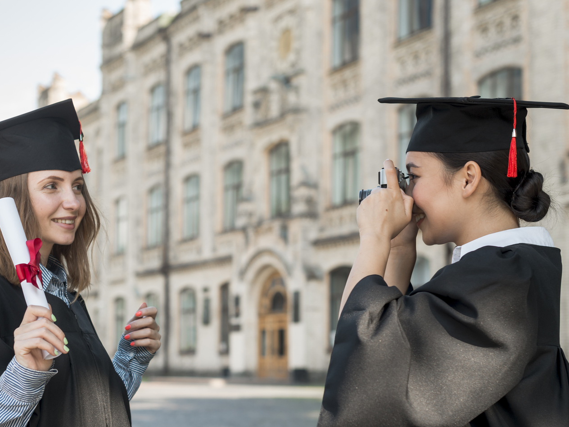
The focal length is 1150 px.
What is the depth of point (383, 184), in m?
1.879
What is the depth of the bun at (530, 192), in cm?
193.0
